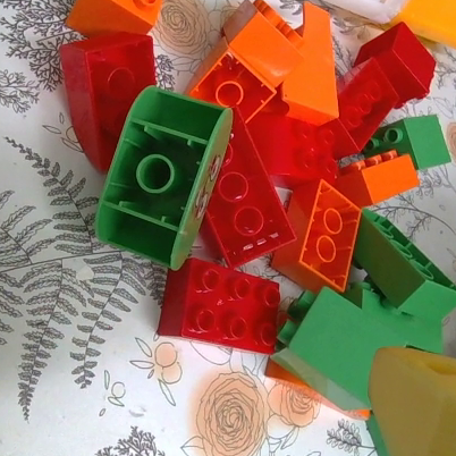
How much does the red lego located at (216, 304) measure along its longest side?
50 mm

From where this photo was taken, how far away is the orange brick located at (112, 3)?
177 mm

In the actual world, the green face brick located at (176, 134) is how far from the red lego located at (216, 304)?
73 mm

Would the red lego located at (216, 304) go between two walls 70 mm apart? Write 1 for yes and 0 for no.
1

Which is closer to where the photo was taken from, the red lego located at (216, 304) or the green face brick located at (176, 134)?
The green face brick

